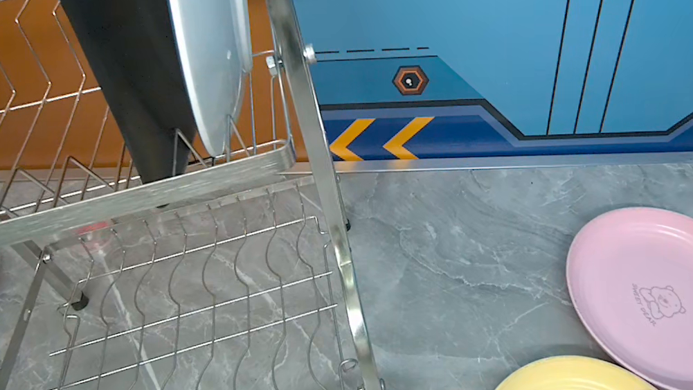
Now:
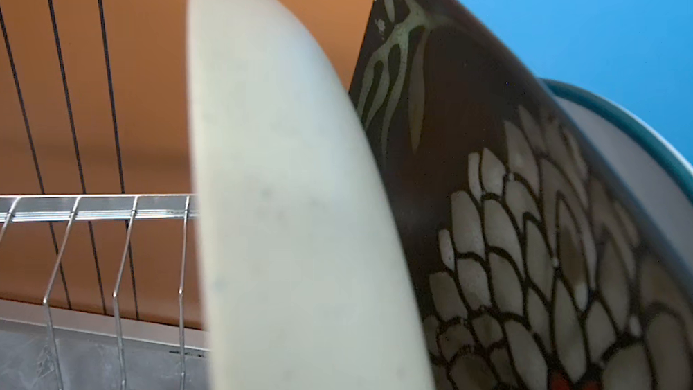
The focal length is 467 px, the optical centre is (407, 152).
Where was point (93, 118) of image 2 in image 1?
out of view
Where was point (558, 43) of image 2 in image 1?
out of view
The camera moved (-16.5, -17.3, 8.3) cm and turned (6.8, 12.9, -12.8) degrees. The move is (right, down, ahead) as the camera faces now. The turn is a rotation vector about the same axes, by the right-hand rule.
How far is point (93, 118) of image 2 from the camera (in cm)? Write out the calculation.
Match in image 1: out of view, so can't triangulate
Depth by eye ≈ 39.6 cm
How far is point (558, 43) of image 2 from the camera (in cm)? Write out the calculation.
Match in image 1: out of view, so can't triangulate
Depth by eye ≈ 36.0 cm
